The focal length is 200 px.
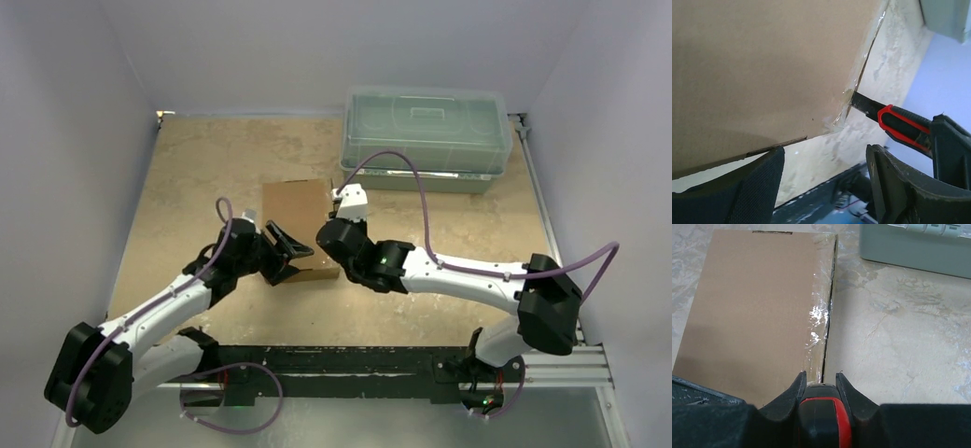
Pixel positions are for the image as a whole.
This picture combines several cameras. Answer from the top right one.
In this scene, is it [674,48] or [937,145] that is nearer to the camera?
[674,48]

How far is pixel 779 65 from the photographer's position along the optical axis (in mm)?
115

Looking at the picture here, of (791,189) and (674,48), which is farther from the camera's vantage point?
(791,189)

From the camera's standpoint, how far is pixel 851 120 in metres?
0.40

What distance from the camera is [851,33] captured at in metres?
0.15

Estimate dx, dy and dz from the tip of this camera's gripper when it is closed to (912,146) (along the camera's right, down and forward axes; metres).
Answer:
(0.081, 0.007, 0.034)

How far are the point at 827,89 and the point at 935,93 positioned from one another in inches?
26.16

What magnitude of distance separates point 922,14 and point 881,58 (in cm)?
20.4

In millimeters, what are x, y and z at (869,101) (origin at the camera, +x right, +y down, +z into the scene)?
(51, -11, 209)

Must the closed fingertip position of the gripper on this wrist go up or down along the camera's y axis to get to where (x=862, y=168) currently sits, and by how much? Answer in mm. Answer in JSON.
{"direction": "down", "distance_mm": 142}

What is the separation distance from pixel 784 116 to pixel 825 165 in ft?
0.94

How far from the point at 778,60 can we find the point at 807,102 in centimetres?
4.5

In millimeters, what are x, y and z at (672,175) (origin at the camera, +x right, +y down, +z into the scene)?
(-67, 29, 96)

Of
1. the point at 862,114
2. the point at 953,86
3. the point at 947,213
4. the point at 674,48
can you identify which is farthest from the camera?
the point at 953,86

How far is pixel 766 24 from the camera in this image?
0.10m

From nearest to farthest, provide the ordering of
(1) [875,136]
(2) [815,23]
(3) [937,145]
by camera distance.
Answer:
(2) [815,23] → (3) [937,145] → (1) [875,136]

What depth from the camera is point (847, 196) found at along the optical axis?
554 mm

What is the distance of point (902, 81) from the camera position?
1.896 feet

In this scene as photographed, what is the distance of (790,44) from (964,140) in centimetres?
15.1

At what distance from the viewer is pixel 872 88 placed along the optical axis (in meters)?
0.41

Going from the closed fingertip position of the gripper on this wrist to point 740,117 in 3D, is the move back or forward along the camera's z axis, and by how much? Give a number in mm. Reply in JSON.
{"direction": "back", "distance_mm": 41}

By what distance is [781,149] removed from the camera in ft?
0.45

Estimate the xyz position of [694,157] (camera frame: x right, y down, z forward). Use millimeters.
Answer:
(-59, 21, 98)

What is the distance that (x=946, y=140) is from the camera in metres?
0.16

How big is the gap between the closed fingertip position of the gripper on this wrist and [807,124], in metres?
0.03

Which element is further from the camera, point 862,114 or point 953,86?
point 953,86

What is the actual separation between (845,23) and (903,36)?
347mm
